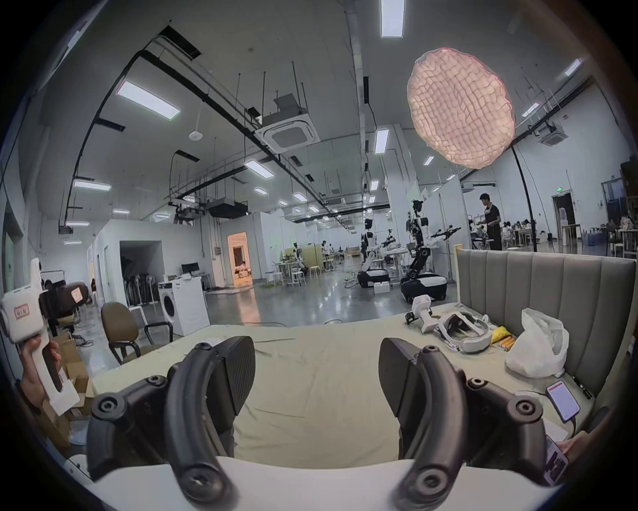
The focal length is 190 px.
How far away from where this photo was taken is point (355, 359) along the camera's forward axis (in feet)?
2.362

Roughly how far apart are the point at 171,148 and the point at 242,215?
13.261 feet

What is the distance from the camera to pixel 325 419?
16.10 inches

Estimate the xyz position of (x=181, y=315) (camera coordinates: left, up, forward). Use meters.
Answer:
(2.015, -0.882, 2.208)

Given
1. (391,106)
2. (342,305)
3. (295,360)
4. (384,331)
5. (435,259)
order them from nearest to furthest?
(295,360) < (384,331) < (342,305) < (435,259) < (391,106)

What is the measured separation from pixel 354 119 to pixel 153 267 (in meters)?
9.043

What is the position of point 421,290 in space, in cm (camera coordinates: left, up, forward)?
(-145.2, -49.8, 239.9)

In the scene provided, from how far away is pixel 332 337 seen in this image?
987 mm

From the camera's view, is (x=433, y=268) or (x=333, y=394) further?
(x=433, y=268)

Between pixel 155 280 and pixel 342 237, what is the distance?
7811mm

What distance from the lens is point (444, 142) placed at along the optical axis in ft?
3.311

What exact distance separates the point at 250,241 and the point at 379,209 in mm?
5544

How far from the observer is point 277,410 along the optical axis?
457mm

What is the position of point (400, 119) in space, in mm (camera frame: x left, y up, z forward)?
(-2789, 4669, 4971)

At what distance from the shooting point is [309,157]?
727.4 centimetres

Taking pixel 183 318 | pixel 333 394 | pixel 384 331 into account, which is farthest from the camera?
pixel 183 318

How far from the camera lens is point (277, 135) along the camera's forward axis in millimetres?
3065

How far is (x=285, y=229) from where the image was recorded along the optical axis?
8099mm

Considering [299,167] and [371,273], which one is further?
[299,167]

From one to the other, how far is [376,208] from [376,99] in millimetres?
4244

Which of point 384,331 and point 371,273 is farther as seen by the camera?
point 371,273

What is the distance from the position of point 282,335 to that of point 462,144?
1.746 metres

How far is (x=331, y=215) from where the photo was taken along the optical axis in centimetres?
788.5
